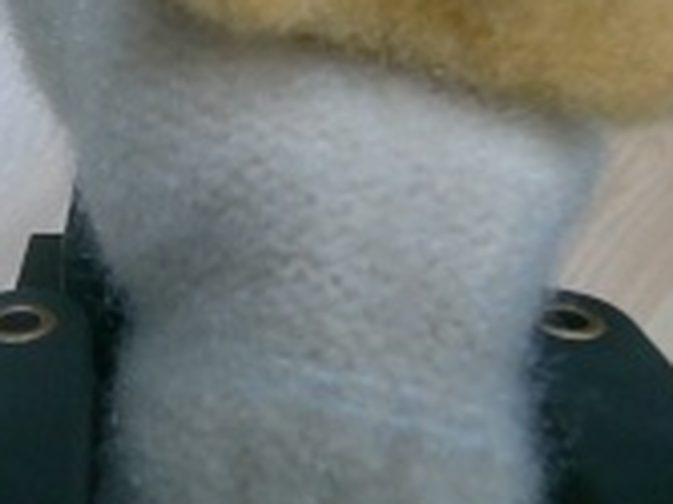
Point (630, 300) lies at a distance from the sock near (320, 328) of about 0.280 m.
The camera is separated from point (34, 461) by 0.060 m.
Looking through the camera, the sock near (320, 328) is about 0.064 m away.
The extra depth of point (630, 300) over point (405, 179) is 0.262 m.
